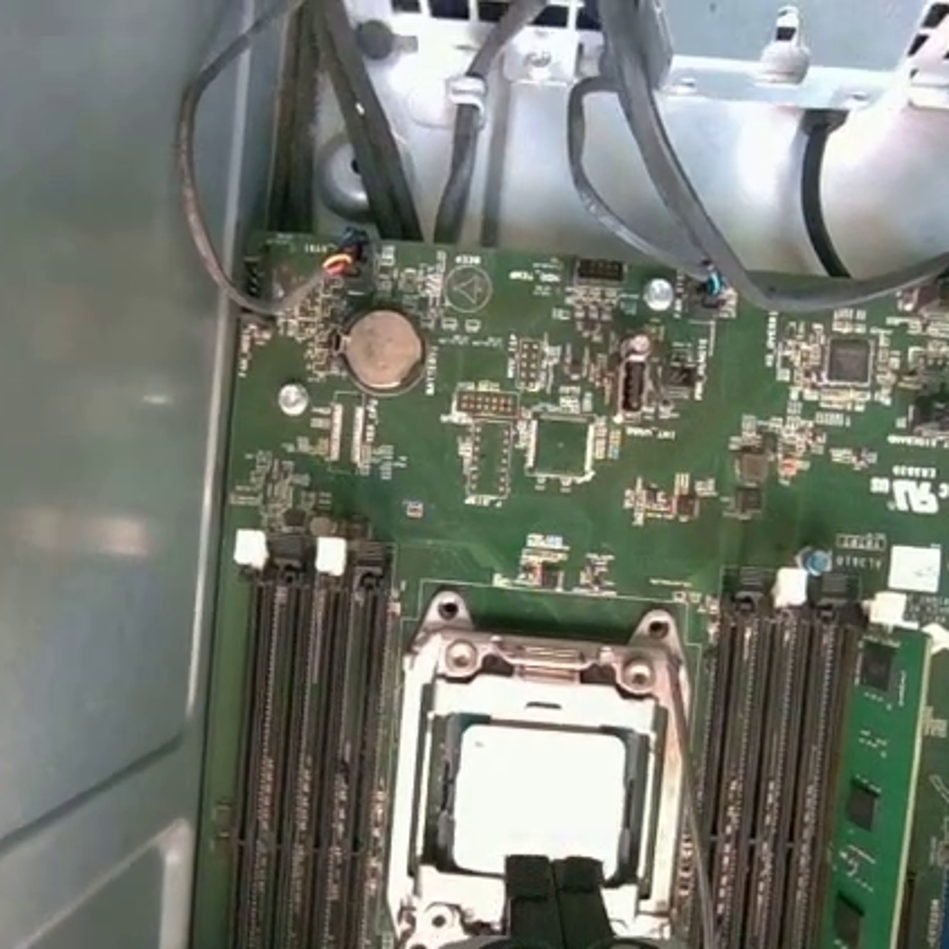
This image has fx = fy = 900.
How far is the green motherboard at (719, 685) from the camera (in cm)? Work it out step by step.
True size ≈ 17.0 cm
Opposite edges: (707, 945), (737, 304)
Size in the image = √((737 − 707)² + (945 − 304)²) = 642 px
Depth = focal length × true size / size in the image = 900 × 17.0 / 642 = 23.8 cm
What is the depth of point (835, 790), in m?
0.233
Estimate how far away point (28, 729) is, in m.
0.157
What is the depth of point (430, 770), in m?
0.238
